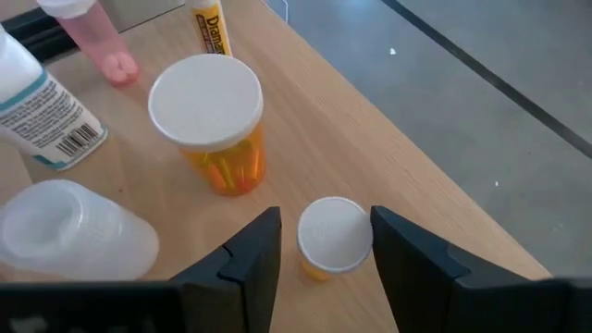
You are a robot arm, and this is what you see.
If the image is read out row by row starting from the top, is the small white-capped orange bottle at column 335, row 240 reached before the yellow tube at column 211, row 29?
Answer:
no
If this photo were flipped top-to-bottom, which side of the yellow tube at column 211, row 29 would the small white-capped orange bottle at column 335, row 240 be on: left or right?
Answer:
right
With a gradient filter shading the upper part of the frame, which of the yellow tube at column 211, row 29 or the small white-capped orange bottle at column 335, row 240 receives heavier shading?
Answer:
the yellow tube
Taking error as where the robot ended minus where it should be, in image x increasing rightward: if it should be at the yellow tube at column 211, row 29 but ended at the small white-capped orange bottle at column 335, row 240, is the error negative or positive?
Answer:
positive
